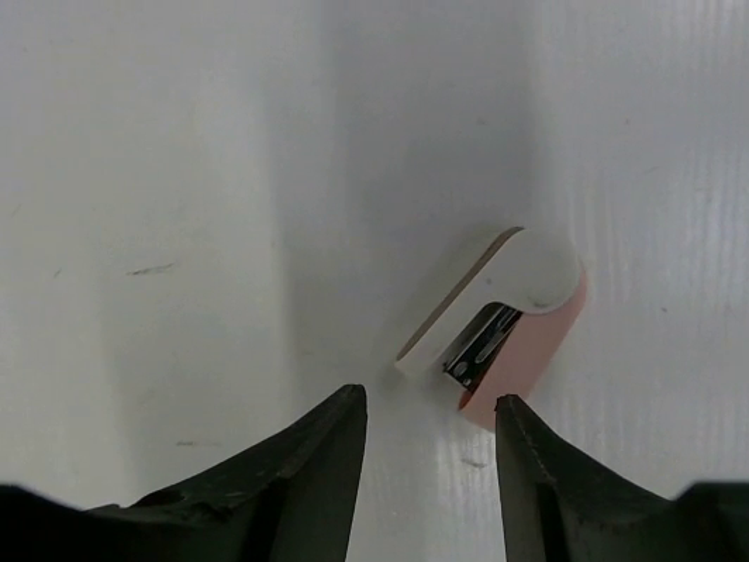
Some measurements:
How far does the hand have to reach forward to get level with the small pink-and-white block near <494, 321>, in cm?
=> The small pink-and-white block near <494, 321> is 3.4 cm ahead.
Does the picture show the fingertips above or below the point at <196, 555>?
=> In the picture, the fingertips are above the point at <196, 555>.
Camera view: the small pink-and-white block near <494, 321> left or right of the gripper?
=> From what I can see, right.
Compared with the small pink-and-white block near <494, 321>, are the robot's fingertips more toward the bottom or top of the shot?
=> The robot's fingertips are nearer the bottom of the shot than the small pink-and-white block near <494, 321>.
